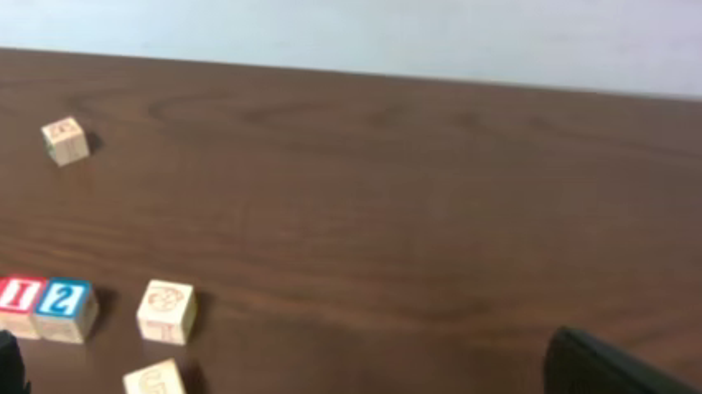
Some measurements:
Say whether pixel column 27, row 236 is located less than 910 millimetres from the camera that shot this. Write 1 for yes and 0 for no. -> 1
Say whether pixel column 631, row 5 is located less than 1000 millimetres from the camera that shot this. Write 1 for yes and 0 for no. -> 1
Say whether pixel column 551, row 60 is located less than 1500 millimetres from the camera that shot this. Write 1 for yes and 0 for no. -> 1
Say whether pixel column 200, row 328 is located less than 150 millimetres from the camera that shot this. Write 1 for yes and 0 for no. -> 0
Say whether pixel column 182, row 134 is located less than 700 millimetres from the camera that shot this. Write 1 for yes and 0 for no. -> 1
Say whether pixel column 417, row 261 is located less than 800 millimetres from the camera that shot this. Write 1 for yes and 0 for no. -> 1
